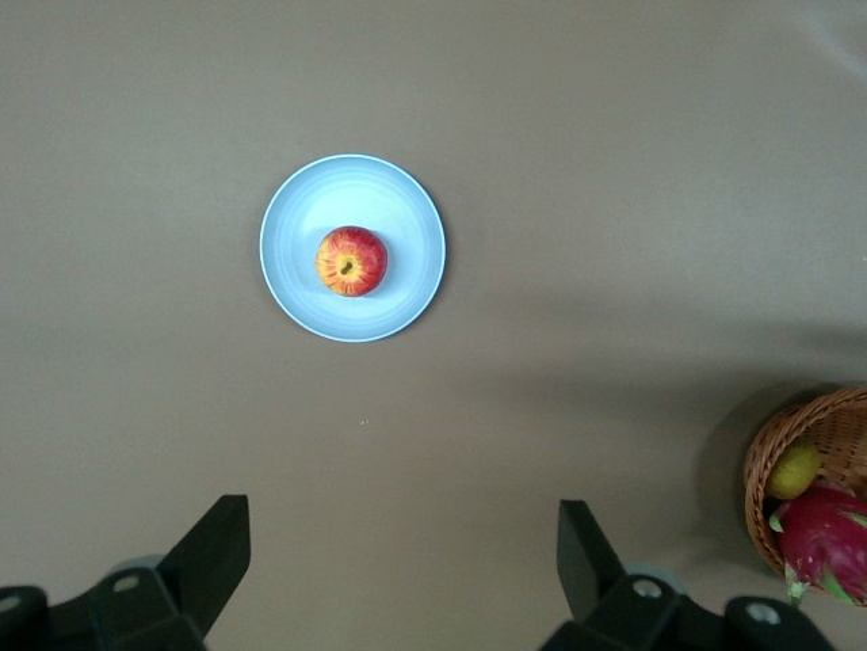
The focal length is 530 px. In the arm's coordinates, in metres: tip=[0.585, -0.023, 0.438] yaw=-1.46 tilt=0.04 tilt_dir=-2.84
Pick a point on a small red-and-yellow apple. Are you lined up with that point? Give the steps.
Small red-and-yellow apple: pixel (350, 257)
Spot straight below the gripper: (426, 337)
Gap right in the picture ≈ -0.072 m
Gap up in the picture ≈ 0.092 m
Picture right, in the arm's axes = (cos(yaw), sin(yaw)) = (cos(-1.46), sin(-1.46)) = (0.111, -0.994)
Picture up, in the arm's axes = (-sin(yaw), cos(yaw)) = (0.994, 0.111)
Move = gap right * picture right + gap up * picture up = -0.072 * (0.111, -0.994) + 0.092 * (0.994, 0.111) = (0.083, 0.082) m
New position = tip + move = (0.585, -0.023) + (0.083, 0.082) = (0.668, 0.059) m
Length of the move = sqrt(0.083^2 + 0.082^2) = 0.117 m
Lined up (within 0.02 m)? 0.117 >= 0.02, so no
